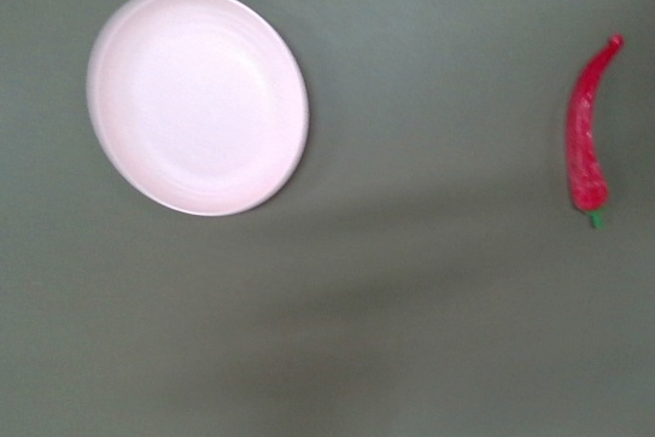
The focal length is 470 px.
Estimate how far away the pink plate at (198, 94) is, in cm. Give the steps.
Physical span ≈ 19.7 cm
Edges: (123, 175), (270, 27)
Span in pixels = √((270 − 123)² + (175 − 27)²) = 209 px
Depth = focal length × physical span ÷ span in pixels = 470 × 19.7 ÷ 209 = 44.3 cm
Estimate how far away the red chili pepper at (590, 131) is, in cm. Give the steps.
Physical span ≈ 14.4 cm
Edges: (582, 210), (598, 53)
Span in pixels = √((598 − 582)² + (210 − 53)²) = 158 px
Depth = focal length × physical span ÷ span in pixels = 470 × 14.4 ÷ 158 = 42.8 cm
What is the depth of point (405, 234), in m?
0.492
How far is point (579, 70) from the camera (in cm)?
43.5
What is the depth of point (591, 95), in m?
0.427
